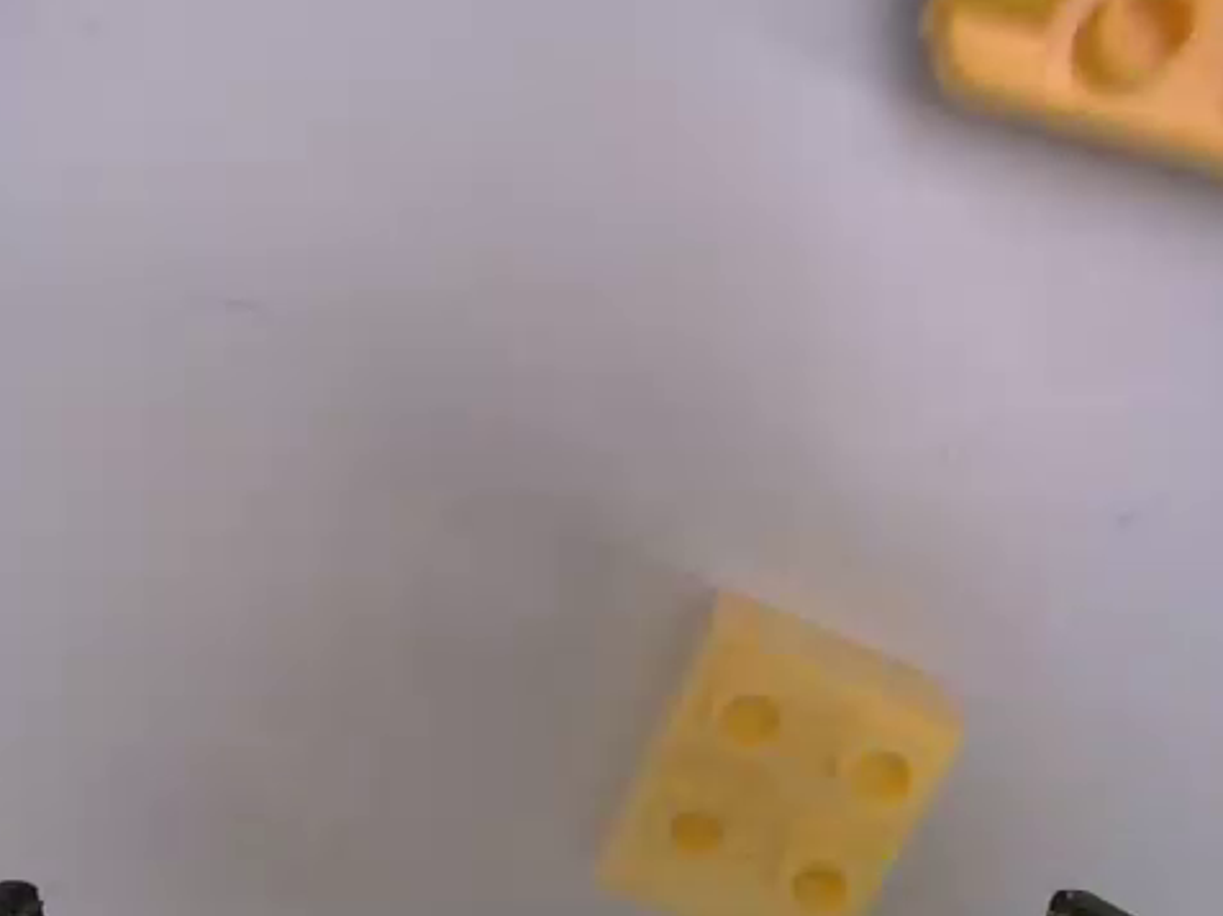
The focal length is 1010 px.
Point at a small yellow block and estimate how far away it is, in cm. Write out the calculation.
Pixel: (801, 753)
Endpoints: (659, 732), (904, 844)
Apparent size = sqrt((904 - 659)**2 + (844 - 732)**2) = 269 px
Real size ~ 3.7 cm
Depth = focal length * real size / apparent size = 1010 * 3.7 / 269 = 13.9 cm
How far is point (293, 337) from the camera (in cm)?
15.5
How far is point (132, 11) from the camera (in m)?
0.147
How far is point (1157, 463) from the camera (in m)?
0.139
